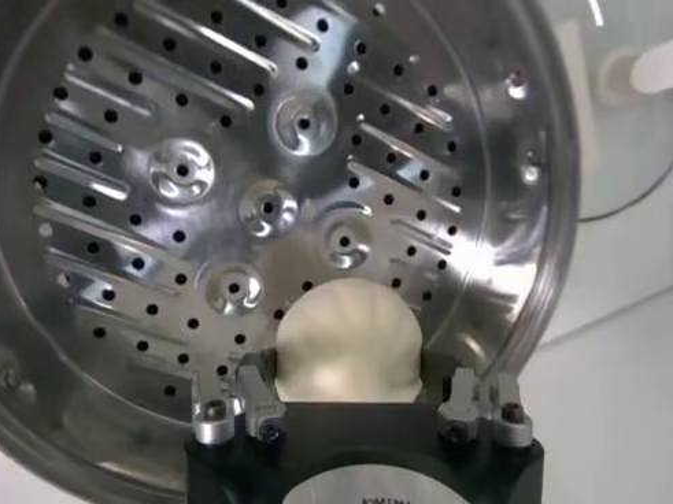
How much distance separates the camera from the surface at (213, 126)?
24.3 centimeters

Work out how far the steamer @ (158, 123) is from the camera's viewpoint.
23.6 centimeters

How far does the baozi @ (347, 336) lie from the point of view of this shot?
22.6 centimeters

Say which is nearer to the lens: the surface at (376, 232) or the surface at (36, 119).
the surface at (36, 119)

